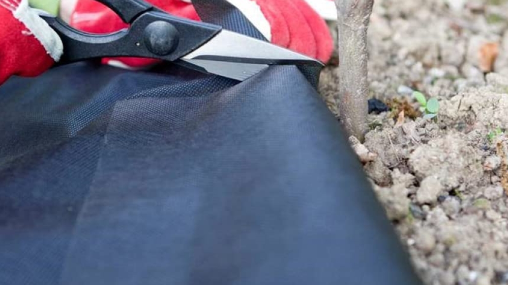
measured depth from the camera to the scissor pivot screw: 500 mm
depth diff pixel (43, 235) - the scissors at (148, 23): -72 mm
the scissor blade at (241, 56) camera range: 499 mm
